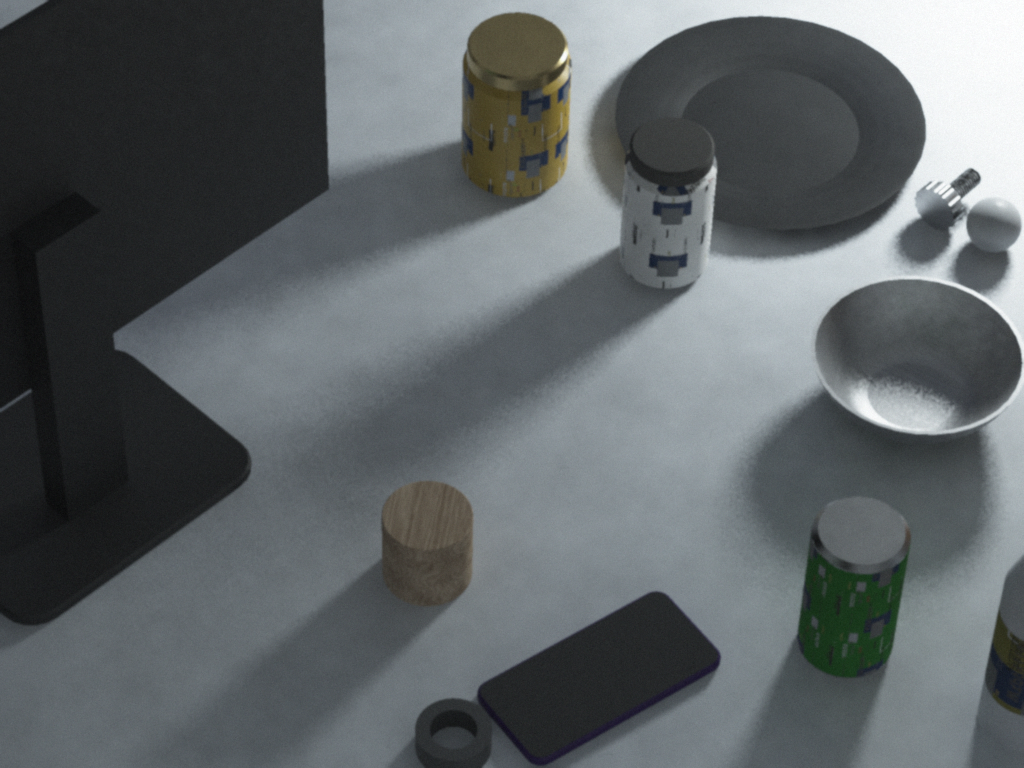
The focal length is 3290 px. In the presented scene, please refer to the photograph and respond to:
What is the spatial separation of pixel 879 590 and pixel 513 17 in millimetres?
584

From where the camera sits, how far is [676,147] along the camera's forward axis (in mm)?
2419

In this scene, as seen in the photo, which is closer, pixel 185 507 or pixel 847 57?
pixel 185 507

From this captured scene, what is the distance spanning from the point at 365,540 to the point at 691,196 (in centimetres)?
35.5

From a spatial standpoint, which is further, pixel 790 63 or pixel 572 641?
pixel 790 63

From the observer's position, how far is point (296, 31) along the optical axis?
7.346ft

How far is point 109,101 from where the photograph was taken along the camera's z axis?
6.986 ft

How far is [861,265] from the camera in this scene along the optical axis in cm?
251.4

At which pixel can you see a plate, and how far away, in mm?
(783, 117), 2617 mm

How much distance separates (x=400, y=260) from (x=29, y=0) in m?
0.427

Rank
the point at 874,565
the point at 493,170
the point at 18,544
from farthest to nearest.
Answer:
the point at 493,170
the point at 18,544
the point at 874,565

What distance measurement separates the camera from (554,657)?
224.5 cm

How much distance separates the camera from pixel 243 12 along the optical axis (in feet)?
7.162

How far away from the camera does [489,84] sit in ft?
8.114

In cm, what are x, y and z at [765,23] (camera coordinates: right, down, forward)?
(20.6, -29.3, 267.6)

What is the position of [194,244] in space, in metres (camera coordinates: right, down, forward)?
(-0.221, -0.097, 2.289)

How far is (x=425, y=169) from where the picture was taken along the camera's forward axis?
2575 millimetres

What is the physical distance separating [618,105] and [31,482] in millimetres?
581
